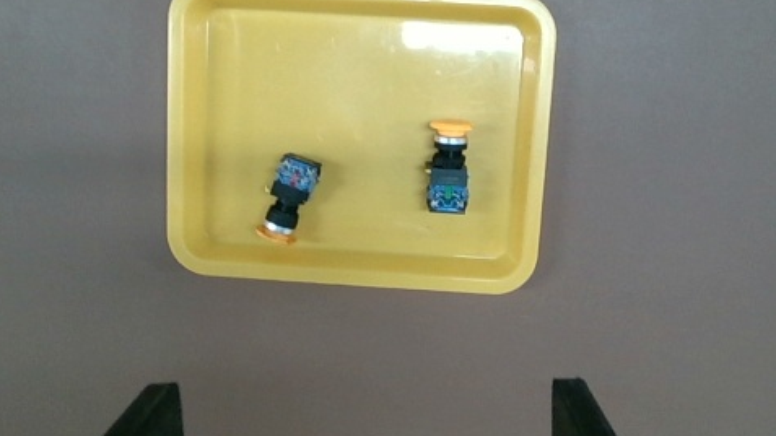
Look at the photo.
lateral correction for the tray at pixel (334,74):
Left
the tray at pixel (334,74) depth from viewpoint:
22 in
